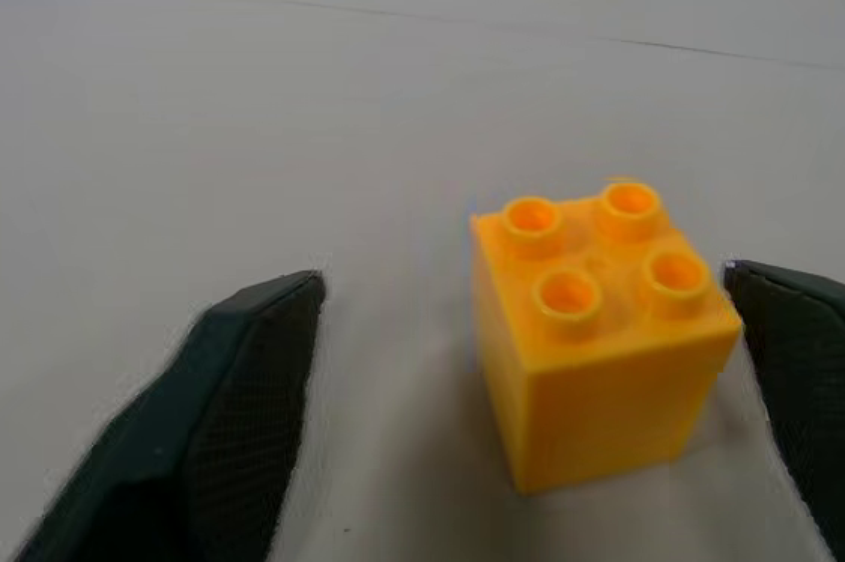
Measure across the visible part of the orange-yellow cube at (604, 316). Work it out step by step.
Physical size ≈ 4.4 cm
Edge pixels: (575, 200), (641, 464)
Size in the image = √((641 − 575)² + (464 − 200)²) = 272 px
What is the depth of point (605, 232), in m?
0.09
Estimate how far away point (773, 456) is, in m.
0.10
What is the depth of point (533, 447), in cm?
8.5
